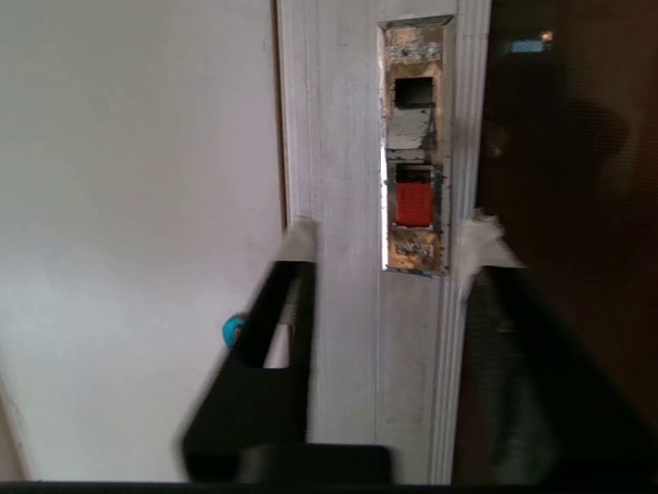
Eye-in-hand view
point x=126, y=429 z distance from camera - 0.619 m
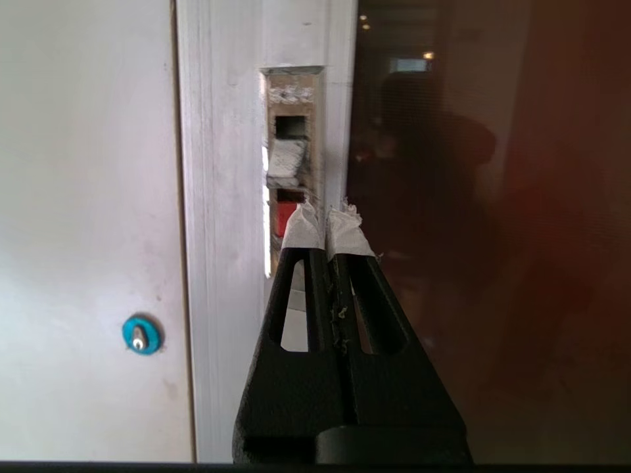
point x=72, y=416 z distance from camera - 0.535 m
